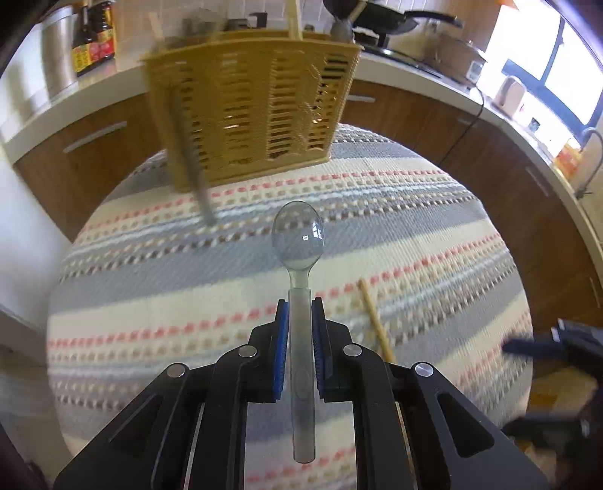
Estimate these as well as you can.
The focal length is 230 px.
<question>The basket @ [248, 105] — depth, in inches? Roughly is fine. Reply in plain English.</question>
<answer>6 inches.</answer>
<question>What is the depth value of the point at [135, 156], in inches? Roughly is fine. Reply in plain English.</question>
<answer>Maybe 12 inches.</answer>
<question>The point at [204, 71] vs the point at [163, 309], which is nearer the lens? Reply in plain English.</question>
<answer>Should be the point at [204, 71].</answer>
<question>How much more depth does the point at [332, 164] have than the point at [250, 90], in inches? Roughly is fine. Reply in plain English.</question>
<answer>The point at [332, 164] sits 5 inches further back.</answer>
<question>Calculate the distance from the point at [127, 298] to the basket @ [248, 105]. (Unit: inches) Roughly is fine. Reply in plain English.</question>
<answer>Best guess: 7 inches.</answer>
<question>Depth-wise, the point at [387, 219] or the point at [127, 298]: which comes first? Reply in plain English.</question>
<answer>The point at [127, 298] is closer.</answer>
